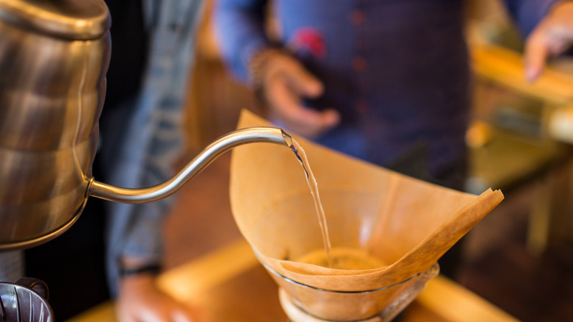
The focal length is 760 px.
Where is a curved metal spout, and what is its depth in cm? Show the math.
Pixel: (190, 167)
Opposite edges: (89, 195), (281, 130)
Size in pixels = sqrt((281 - 89)**2 + (195 - 130)**2) = 203 px
Actual size ~ 11.9 cm
Distance from the camera = focal length * actual size / size in pixels = 760 * 11.9 / 203 = 44.6 cm
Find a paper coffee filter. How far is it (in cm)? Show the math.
Pixel: (349, 214)
Opposite edges: (230, 192), (463, 234)
Size in pixels = sqrt((463 - 230)**2 + (234 - 192)**2) = 237 px
Actual size ~ 16.9 cm
Distance from the camera = focal length * actual size / size in pixels = 760 * 16.9 / 237 = 54.2 cm
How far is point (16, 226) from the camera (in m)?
0.41
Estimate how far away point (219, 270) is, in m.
0.75
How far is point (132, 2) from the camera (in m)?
0.69
